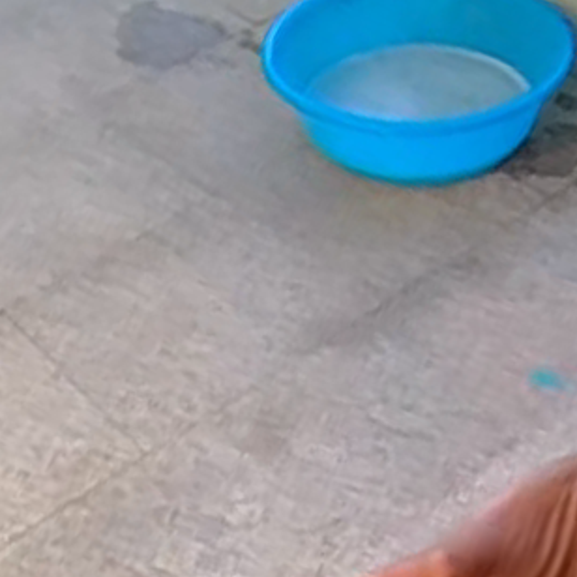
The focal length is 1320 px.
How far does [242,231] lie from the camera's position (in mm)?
1566

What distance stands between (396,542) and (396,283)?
38.5 centimetres

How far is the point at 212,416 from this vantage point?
1353 millimetres

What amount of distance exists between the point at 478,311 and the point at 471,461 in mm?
225

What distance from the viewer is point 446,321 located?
4.708 feet

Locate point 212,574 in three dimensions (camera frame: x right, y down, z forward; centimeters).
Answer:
(-6.8, 25.4, 120.9)

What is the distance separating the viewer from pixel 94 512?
127.0 centimetres

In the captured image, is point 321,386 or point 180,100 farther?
point 180,100

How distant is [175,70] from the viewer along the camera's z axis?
1.858 meters

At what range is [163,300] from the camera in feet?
4.883

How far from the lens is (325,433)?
52.07 inches

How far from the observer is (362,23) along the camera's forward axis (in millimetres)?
1763

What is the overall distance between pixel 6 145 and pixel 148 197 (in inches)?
9.98

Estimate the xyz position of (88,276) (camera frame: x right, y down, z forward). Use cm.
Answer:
(-23.0, -1.5, 153.3)

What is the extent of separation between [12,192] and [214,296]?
35.4 centimetres

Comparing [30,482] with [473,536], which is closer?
[473,536]

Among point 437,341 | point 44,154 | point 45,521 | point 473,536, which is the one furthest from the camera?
point 44,154

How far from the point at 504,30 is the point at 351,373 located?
0.579 m

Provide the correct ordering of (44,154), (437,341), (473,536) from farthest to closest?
1. (44,154)
2. (437,341)
3. (473,536)

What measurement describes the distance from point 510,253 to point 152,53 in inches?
26.30

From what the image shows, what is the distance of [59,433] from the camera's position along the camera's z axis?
1346mm

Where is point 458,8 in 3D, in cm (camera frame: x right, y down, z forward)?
(22.5, -37.2, 173.2)

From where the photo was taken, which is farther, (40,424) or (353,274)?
(353,274)
